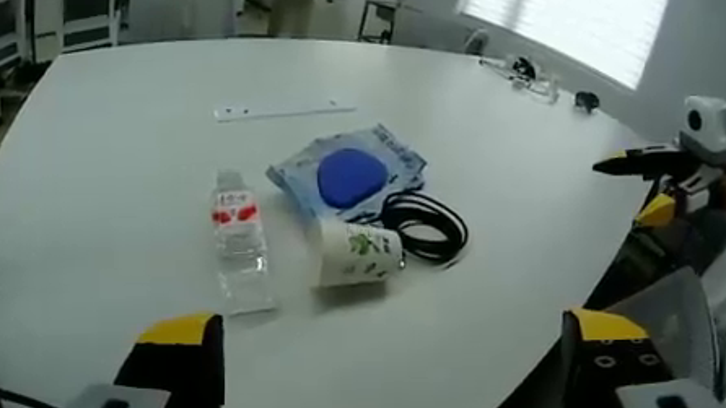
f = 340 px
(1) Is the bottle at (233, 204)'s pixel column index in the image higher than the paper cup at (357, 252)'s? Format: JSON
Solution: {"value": "no"}
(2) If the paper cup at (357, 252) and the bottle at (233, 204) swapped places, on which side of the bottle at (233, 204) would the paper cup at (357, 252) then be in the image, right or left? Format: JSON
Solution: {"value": "left"}
